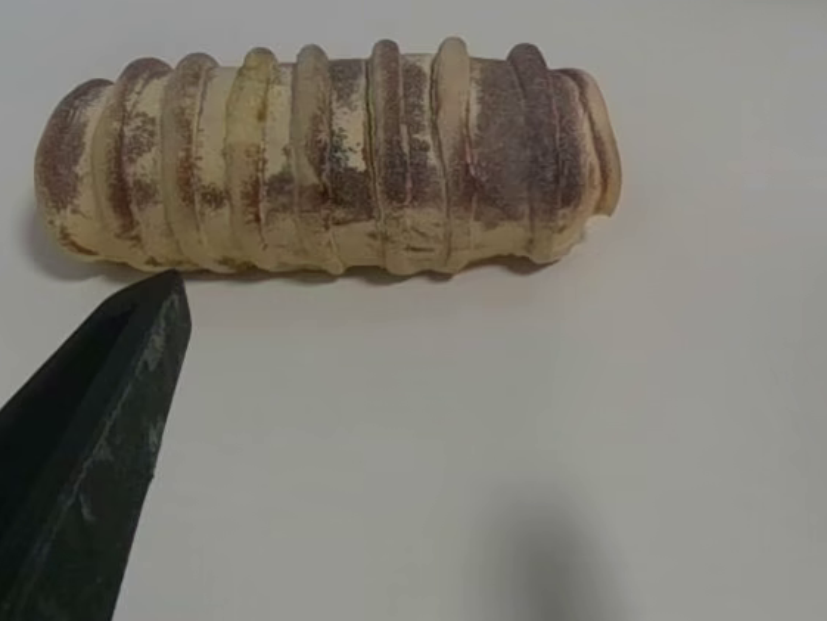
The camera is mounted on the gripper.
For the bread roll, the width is 0.067 m.
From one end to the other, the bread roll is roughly 0.172 m.
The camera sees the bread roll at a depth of 0.264 m.
